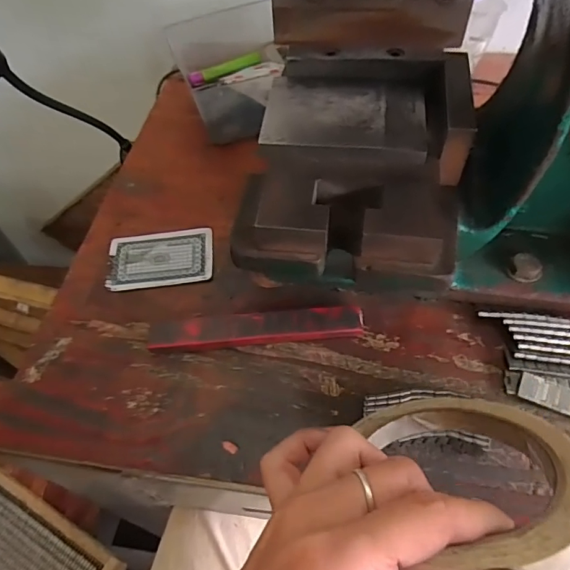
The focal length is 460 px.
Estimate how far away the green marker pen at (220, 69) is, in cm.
48.6
